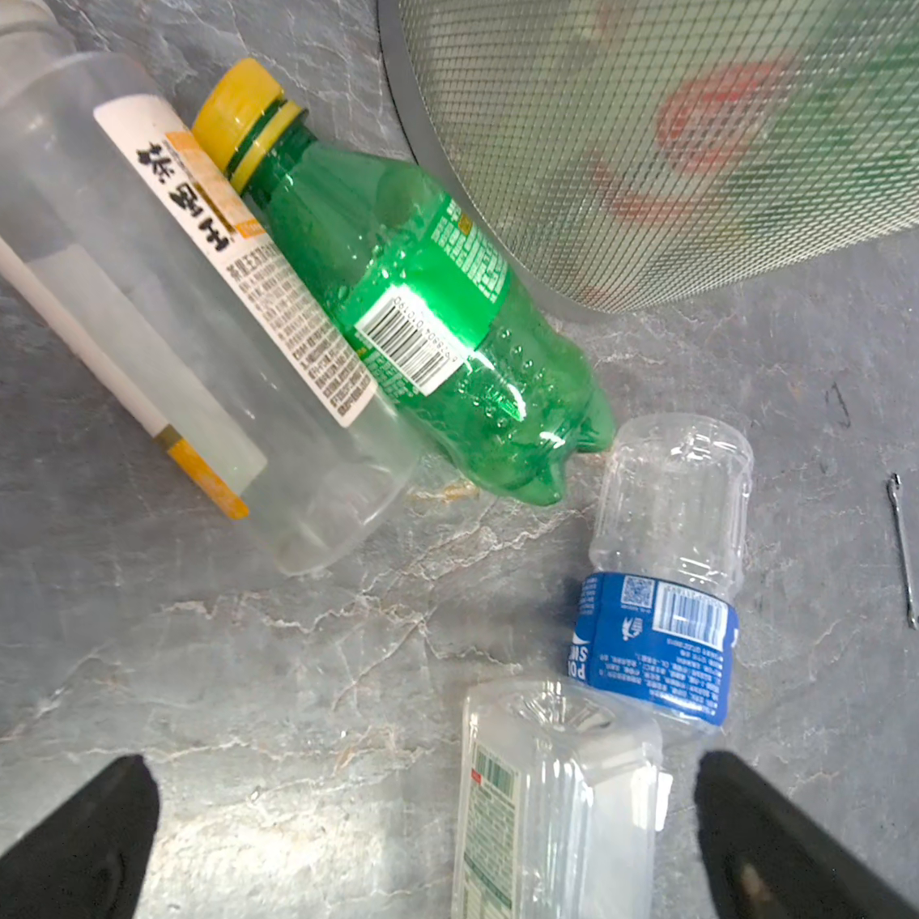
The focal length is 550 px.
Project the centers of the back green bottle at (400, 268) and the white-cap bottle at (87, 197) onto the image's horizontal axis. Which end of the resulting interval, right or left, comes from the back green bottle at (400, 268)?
right
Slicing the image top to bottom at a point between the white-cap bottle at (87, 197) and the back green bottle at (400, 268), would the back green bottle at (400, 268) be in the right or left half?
right
